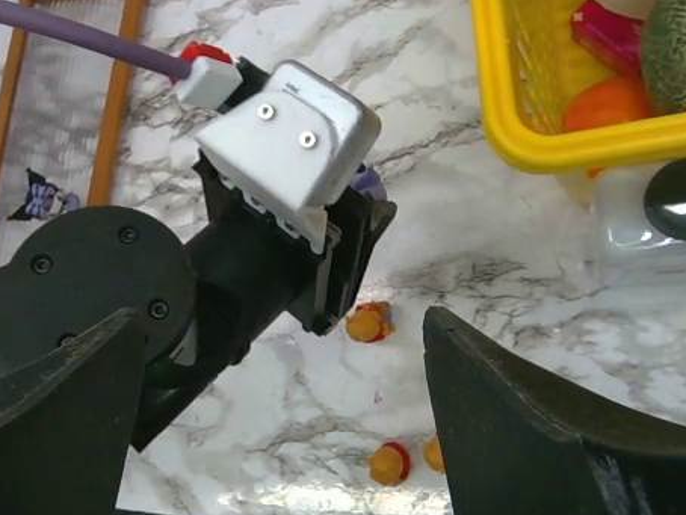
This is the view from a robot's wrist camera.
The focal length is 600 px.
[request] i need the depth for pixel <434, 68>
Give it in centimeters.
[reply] About 50.2 cm.
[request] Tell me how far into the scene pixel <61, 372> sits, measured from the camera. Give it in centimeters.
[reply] About 9.8 cm.
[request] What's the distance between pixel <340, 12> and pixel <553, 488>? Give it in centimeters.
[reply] About 53.4 cm.
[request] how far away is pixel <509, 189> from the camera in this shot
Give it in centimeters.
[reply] About 46.6 cm.
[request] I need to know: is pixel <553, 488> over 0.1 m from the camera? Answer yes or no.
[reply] No.
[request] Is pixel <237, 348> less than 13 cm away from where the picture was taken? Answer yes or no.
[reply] No.
